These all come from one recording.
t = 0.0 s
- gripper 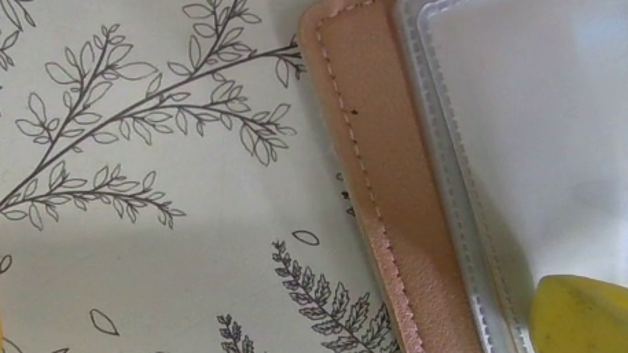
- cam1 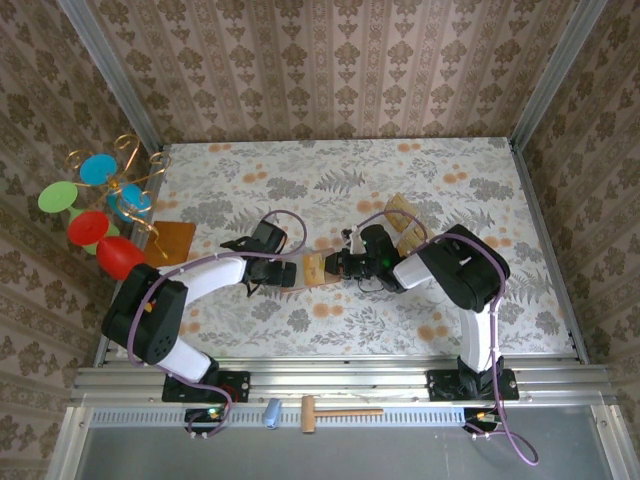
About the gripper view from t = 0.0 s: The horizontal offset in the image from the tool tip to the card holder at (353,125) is 1.6 centimetres to the right.
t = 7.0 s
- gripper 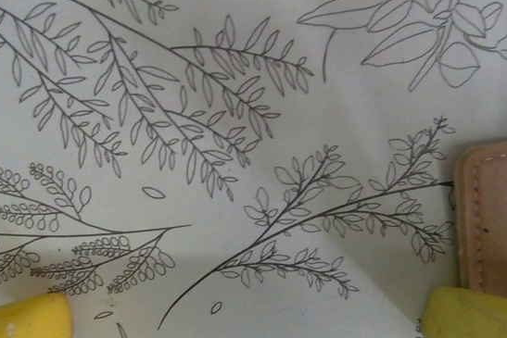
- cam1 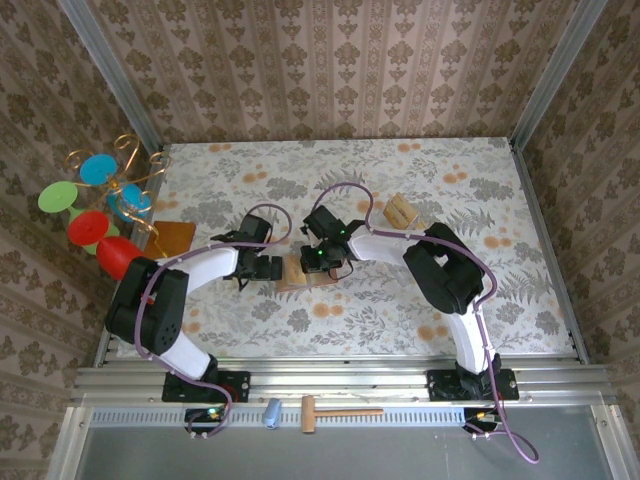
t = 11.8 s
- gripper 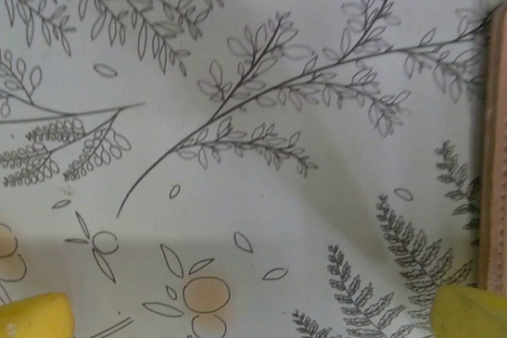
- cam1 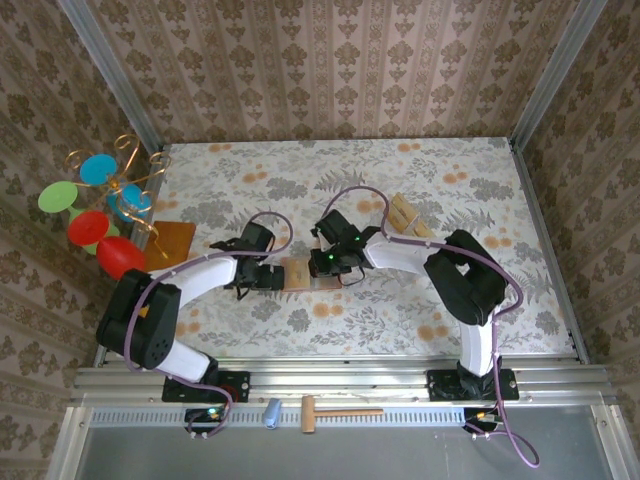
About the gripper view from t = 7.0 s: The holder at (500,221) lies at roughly 8.7 centimetres from the camera.
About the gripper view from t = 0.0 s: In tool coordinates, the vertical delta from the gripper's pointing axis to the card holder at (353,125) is 2.7 centimetres up.
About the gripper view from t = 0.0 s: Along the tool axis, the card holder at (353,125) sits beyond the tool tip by 1.8 centimetres.
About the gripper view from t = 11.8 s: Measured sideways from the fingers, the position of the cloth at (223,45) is 0.7 centimetres to the left.
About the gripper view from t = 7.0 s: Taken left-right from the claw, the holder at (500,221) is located 6.1 centimetres to the right.
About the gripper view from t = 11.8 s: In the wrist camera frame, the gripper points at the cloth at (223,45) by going up.
